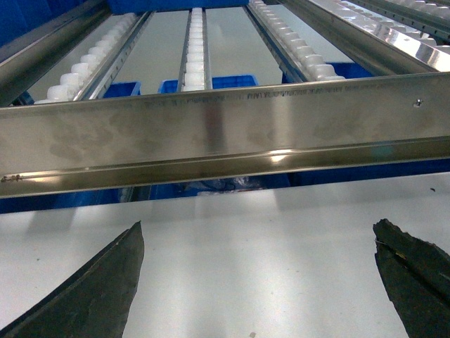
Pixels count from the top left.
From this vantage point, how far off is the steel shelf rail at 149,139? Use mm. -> About 245 mm.
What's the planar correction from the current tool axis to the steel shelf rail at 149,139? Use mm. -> Left: 79 mm, then down: 28 mm.
